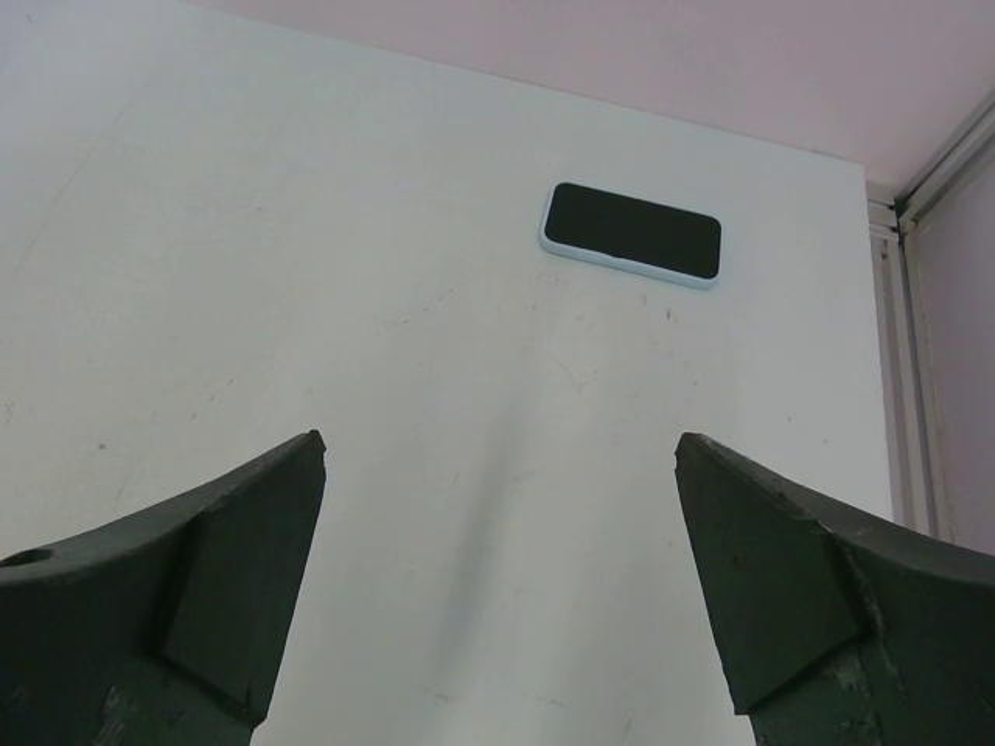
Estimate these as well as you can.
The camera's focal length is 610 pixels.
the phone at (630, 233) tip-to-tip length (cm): 14.6
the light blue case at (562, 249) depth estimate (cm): 48.7
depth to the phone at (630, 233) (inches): 19.6
